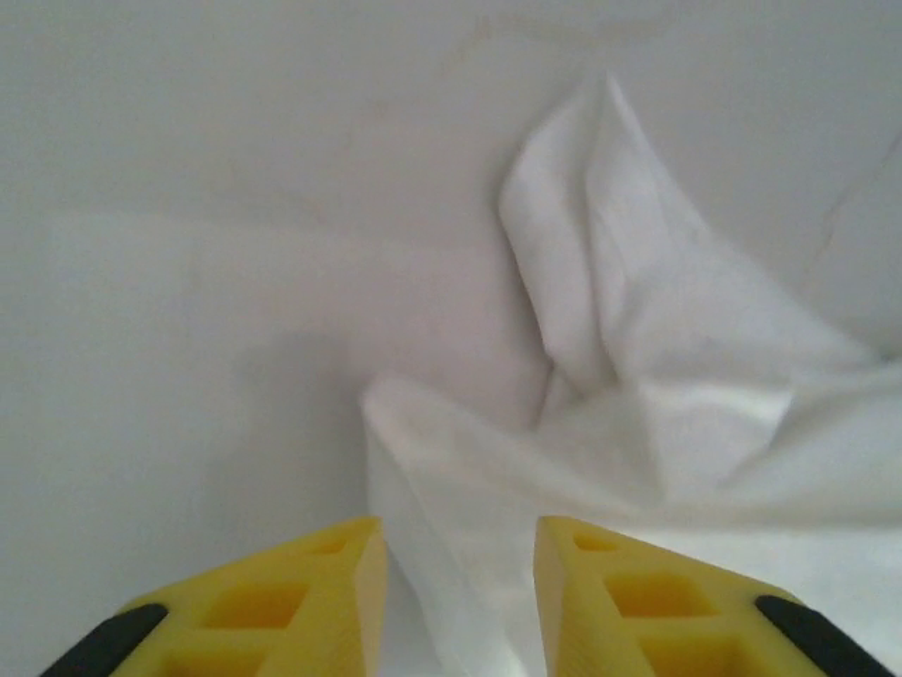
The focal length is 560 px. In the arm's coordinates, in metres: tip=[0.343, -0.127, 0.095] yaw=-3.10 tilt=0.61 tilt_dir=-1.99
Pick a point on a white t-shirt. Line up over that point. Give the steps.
White t-shirt: at (663, 408)
Going straight down, the gripper lands at: (397, 487)
Error right in the picture ≈ 0.067 m
Error up in the picture ≈ 0.020 m
Picture right, in the arm's axes = (cos(yaw), sin(yaw)) = (cos(-3.10), sin(-3.10)) = (-0.999, -0.042)
Picture up, in the arm's axes = (-sin(yaw), cos(yaw)) = (0.042, -0.999)
Move = error right · picture right + error up · picture up = 0.067 · (-0.999, -0.042) + 0.020 · (0.042, -0.999) = (-0.066, -0.023) m
Goal = tip + move = (0.343, -0.127) + (-0.066, -0.023) = (0.277, -0.150) m
Length of the move = √((-0.066)² + (-0.023)²) = 0.070 m
Already lined up (within 0.02 m)? 0.070 ≥ 0.02, so no
